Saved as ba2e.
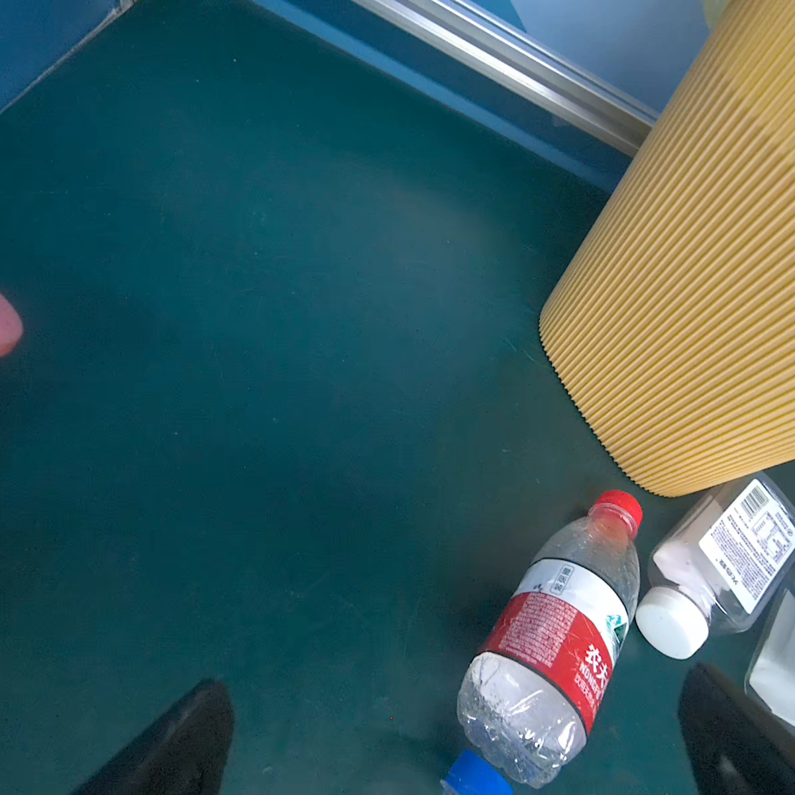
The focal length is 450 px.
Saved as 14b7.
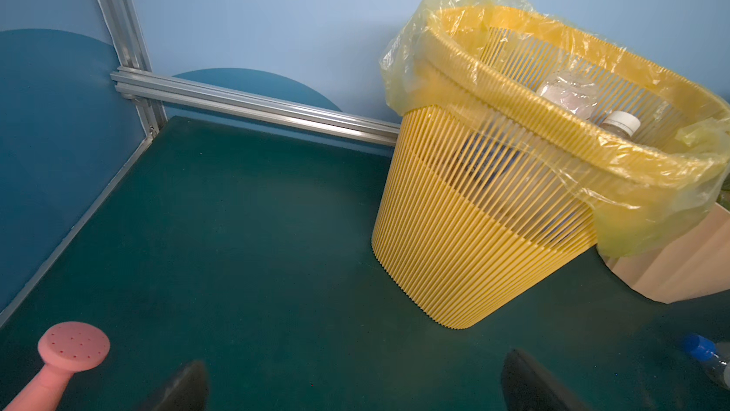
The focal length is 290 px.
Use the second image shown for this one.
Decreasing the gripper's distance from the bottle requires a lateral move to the right.
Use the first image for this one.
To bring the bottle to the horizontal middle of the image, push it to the left.
